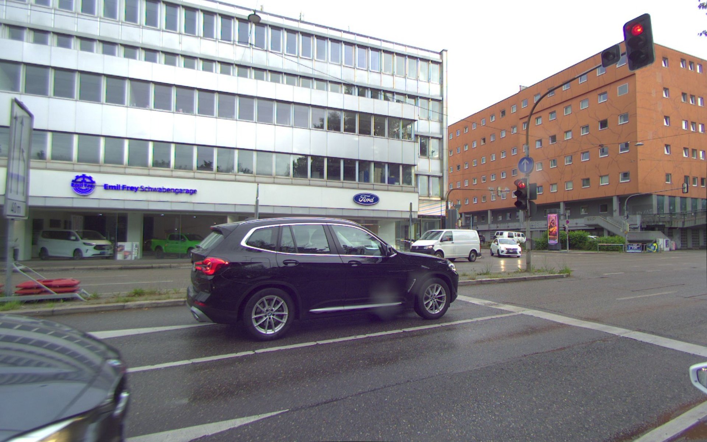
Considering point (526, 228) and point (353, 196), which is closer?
point (353, 196)

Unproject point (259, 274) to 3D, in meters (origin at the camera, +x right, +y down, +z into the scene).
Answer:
(-1.29, 0.65, 4.83)

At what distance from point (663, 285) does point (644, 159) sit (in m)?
51.4

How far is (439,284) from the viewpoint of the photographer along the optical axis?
6323 mm

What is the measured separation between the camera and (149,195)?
71.9 feet

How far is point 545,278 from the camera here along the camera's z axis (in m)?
11.3

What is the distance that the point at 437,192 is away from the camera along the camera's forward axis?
1353 inches

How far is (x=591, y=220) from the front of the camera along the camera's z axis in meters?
51.6

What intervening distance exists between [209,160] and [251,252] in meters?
25.4

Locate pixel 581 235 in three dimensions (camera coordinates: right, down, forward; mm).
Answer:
(27520, 1406, 44281)

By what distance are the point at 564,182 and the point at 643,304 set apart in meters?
59.2

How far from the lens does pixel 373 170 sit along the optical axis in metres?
27.9

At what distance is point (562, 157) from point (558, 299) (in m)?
60.3

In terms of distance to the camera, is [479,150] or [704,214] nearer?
[704,214]

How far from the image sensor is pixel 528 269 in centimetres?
1301

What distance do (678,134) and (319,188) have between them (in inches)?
2265

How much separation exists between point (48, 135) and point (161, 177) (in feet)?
19.7

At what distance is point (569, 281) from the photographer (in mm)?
10800

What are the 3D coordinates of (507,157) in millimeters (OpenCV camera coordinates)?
(29272, -12248, 70008)

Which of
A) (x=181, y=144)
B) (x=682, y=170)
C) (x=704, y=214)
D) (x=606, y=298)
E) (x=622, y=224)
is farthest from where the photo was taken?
(x=682, y=170)

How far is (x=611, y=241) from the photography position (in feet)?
139

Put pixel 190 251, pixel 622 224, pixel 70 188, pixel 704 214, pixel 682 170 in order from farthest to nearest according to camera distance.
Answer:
pixel 682 170, pixel 704 214, pixel 622 224, pixel 70 188, pixel 190 251

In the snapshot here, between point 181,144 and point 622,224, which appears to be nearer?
point 181,144
